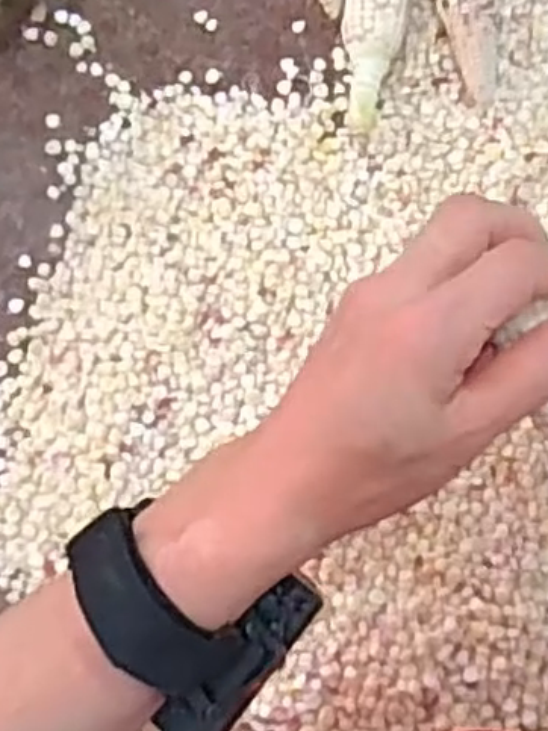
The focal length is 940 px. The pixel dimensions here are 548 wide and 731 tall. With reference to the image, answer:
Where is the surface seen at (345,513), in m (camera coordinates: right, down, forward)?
(0.022, 0.044, 0.283)

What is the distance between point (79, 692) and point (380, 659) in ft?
1.090

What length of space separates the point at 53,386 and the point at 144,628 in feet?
1.227

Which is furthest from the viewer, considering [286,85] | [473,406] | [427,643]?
[286,85]

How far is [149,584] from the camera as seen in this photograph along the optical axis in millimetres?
288

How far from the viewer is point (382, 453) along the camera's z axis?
273 millimetres

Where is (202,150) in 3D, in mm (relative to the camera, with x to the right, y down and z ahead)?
(-49, -149, 644)

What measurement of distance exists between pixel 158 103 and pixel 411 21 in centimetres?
18.8

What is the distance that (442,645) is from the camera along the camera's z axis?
22.96 inches

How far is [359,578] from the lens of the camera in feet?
1.952

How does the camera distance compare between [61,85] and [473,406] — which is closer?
[473,406]

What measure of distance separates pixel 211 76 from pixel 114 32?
82mm

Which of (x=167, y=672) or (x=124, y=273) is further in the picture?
(x=124, y=273)

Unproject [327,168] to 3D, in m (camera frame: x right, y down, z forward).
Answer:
(0.037, -0.135, 0.631)

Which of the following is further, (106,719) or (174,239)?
(174,239)

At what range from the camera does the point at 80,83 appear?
68.0 centimetres

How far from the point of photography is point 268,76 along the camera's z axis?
0.651 meters

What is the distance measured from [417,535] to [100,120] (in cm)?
36.3

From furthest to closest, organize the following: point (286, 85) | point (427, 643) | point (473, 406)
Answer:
point (286, 85), point (427, 643), point (473, 406)

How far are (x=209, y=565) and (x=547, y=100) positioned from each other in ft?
1.474

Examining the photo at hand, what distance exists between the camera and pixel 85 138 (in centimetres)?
67.2

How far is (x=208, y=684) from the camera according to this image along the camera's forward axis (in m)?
0.325

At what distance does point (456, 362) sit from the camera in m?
0.268
